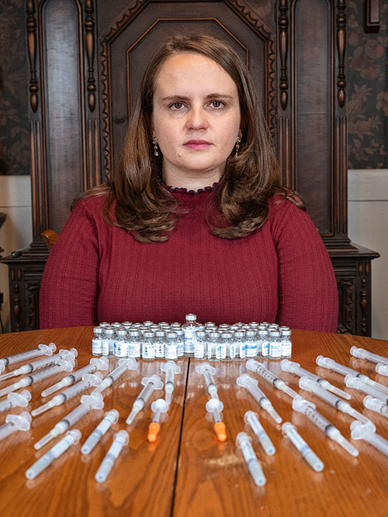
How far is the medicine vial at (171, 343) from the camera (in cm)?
94.4
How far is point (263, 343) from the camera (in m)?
0.946
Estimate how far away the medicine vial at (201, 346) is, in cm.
94.6
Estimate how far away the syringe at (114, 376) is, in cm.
87.4
